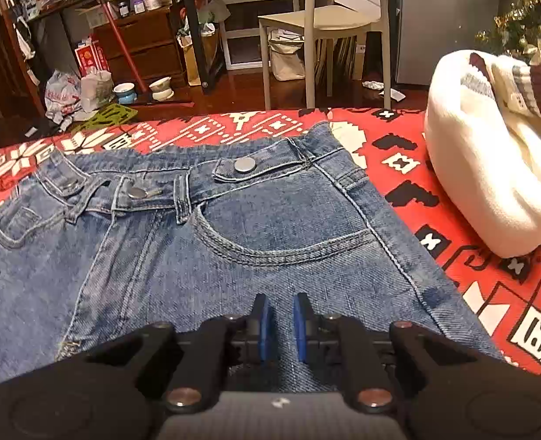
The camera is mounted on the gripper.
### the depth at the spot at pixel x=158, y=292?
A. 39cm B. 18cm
B.

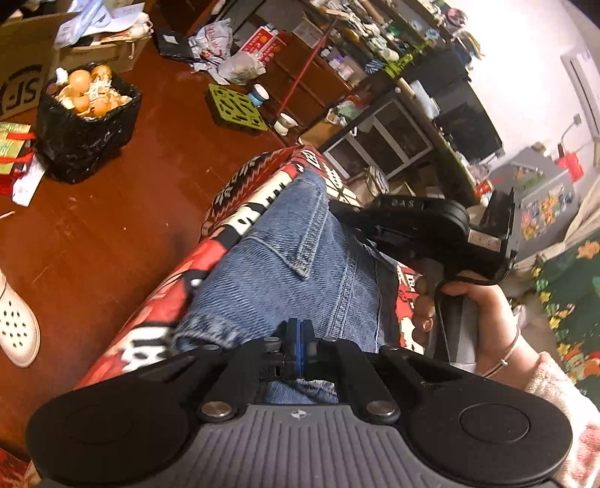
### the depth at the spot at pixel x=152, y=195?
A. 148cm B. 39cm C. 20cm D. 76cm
D.

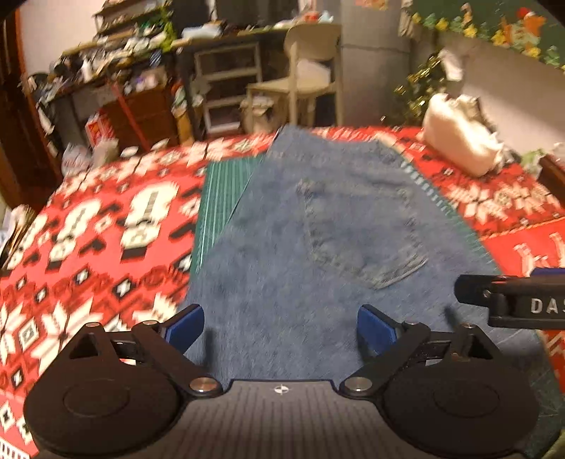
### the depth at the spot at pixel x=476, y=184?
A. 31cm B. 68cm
A.

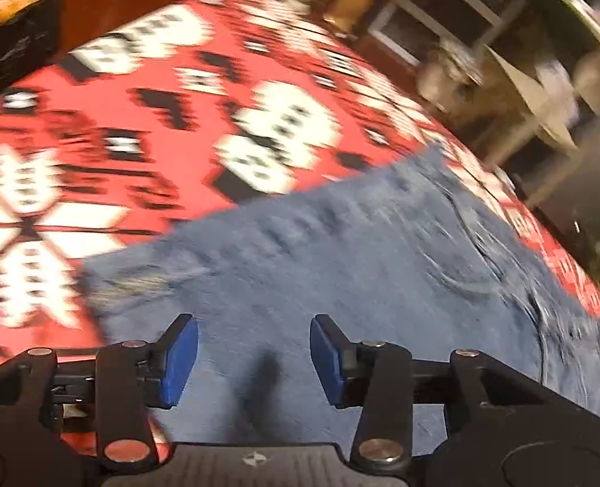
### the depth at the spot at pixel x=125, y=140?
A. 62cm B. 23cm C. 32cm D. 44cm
B.

